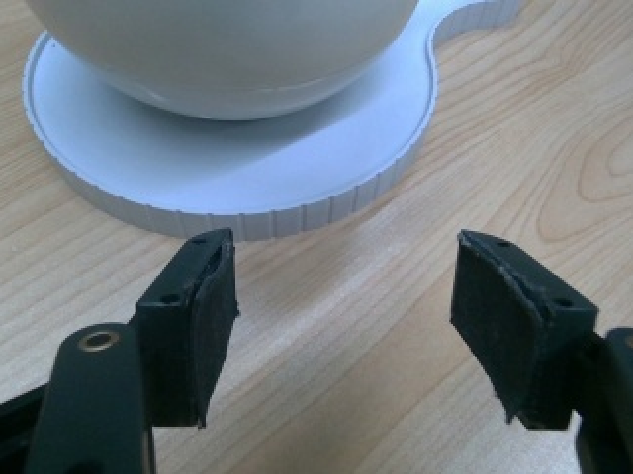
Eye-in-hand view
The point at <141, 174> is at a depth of 15 cm.
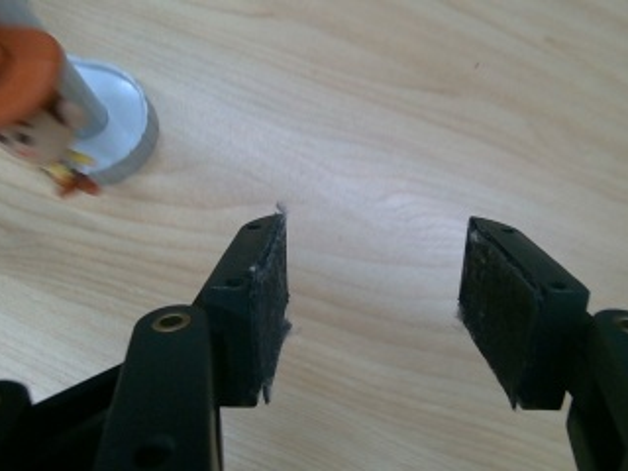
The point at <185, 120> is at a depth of 22 cm.
